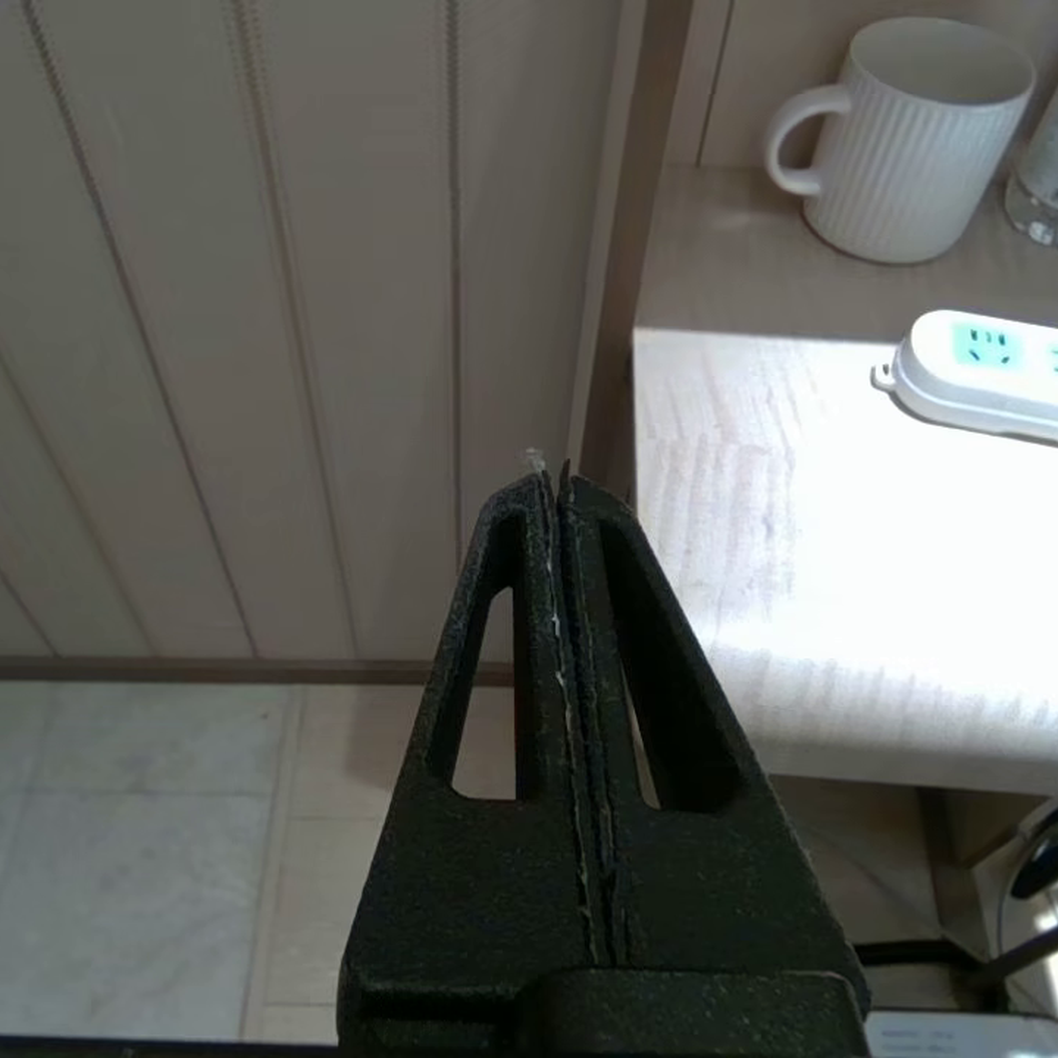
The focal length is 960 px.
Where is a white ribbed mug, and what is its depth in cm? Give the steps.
Position in the image: (954, 130)
Edges: (818, 88), (989, 180)
Apparent span = sqrt((989 - 818)**2 + (180 - 88)**2) = 194 px
True span ~ 10.6 cm
Depth = focal length * true span / apparent span = 960 * 10.6 / 194 = 52.5 cm
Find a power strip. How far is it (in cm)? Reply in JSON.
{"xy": [999, 376], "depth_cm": 45.4}
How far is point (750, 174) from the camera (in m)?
0.586
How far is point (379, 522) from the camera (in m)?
0.973
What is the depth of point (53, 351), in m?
0.810
